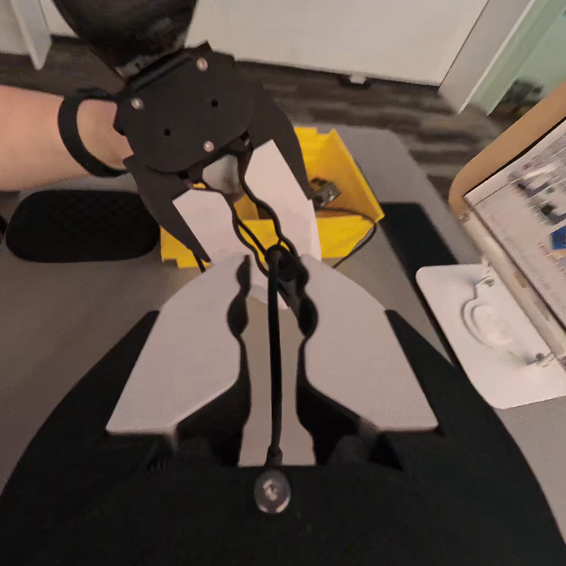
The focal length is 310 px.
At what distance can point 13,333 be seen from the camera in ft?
1.115

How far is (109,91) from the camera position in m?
1.922

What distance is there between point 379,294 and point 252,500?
1.493 feet

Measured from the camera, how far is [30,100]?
0.240 m

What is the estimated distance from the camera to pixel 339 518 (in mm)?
48

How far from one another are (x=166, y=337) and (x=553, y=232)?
1.346ft

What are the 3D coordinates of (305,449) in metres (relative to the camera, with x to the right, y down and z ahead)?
(0.023, 0.178, 0.339)

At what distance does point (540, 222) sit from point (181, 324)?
40.9cm

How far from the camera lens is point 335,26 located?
8.058 ft

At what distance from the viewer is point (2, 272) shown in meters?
0.375

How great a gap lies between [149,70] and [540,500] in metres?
0.210

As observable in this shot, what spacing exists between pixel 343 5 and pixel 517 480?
10.477 ft

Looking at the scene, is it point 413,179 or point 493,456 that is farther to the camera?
point 413,179

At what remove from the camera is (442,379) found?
0.246ft

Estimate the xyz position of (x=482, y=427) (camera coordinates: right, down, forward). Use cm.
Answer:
(4.1, 2.9, 6.5)

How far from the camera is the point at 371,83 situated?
9.480 feet

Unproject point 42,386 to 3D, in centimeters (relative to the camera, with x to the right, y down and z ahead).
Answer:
(-24.9, 10.6, 31.8)

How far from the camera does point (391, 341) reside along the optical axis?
0.085m

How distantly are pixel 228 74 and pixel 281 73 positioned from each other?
9.716 ft
